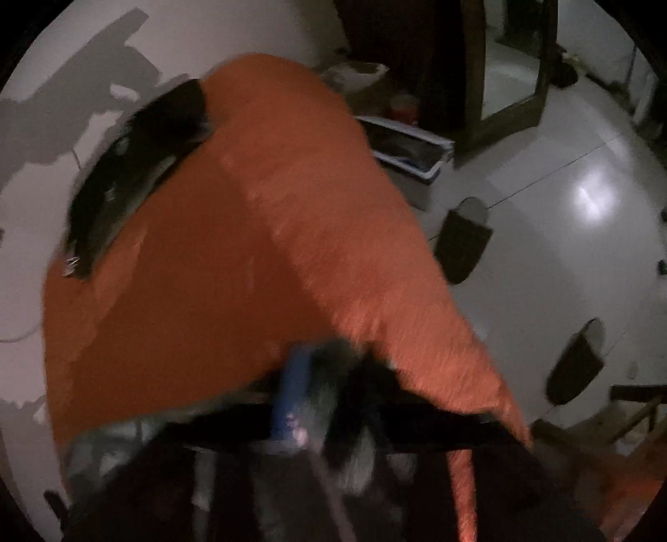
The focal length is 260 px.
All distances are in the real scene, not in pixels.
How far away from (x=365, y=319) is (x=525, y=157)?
0.910 m

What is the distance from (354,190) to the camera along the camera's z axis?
0.780ft

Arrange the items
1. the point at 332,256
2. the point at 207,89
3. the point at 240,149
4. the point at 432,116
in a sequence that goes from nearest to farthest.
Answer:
1. the point at 332,256
2. the point at 240,149
3. the point at 207,89
4. the point at 432,116

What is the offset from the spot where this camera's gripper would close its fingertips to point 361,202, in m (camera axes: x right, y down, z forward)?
(0.027, -0.110, 0.101)

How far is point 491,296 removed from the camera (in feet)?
1.846

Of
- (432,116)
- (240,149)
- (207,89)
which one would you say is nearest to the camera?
(240,149)

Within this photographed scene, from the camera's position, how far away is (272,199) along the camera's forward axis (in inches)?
9.69

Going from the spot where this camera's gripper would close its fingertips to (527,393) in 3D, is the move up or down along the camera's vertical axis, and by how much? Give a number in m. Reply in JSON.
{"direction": "down", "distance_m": 0.246}

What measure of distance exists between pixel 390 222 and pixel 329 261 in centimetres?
6.7

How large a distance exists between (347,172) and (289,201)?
0.070m

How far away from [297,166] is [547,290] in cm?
68.5

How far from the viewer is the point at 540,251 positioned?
541 mm

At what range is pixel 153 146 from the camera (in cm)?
33.8

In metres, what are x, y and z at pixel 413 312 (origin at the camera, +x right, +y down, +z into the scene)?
(0.062, 0.024, 0.185)

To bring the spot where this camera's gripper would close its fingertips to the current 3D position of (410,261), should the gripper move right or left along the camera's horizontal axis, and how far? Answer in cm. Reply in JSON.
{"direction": "right", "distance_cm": 6.6}

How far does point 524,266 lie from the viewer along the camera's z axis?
1.804 feet

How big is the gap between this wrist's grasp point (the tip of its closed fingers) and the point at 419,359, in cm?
7.7

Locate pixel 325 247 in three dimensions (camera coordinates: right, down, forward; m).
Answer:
(-0.005, -0.028, 0.213)

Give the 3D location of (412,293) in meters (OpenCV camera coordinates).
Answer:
(0.063, 0.009, 0.192)

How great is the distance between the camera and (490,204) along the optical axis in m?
0.626

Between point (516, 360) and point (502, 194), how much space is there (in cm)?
48.0

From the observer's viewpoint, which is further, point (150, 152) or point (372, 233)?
point (150, 152)

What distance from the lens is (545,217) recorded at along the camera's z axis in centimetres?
55.6

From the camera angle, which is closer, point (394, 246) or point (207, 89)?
point (394, 246)

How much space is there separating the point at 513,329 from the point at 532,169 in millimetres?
555

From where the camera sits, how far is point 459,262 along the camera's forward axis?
1.991 feet

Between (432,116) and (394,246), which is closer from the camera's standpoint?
(394,246)
